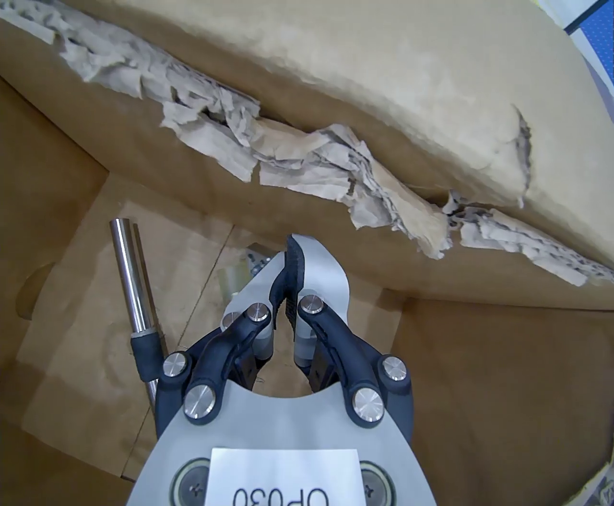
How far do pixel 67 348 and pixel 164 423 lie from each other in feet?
0.57

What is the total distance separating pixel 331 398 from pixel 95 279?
0.673 feet

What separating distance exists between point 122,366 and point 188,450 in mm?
162

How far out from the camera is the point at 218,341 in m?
0.07

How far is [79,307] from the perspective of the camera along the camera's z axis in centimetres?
17.7

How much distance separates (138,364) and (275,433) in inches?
5.74

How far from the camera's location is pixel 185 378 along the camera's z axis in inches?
2.66

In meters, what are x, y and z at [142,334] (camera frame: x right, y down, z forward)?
(-0.105, 0.061, 0.163)

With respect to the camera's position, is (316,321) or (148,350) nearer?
(316,321)

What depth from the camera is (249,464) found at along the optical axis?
0.06 metres

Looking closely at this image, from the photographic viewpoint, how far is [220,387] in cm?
6.3

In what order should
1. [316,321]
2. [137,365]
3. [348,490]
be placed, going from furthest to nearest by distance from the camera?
1. [137,365]
2. [316,321]
3. [348,490]

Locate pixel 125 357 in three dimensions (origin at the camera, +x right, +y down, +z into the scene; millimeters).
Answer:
(-128, 84, 177)

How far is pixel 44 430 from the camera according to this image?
0.16 meters

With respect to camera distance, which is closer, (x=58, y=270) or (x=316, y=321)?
(x=316, y=321)

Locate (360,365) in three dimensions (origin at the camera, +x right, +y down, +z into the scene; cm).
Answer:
(2.0, 3.4, 6.6)

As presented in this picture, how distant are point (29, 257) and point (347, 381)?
230mm

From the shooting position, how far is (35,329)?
0.17 meters

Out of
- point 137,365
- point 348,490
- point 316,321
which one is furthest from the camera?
point 137,365

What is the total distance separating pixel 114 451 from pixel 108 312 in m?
0.10

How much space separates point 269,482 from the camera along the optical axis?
5.3 cm

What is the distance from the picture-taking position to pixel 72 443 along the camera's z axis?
0.16 m

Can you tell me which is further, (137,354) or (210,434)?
(137,354)
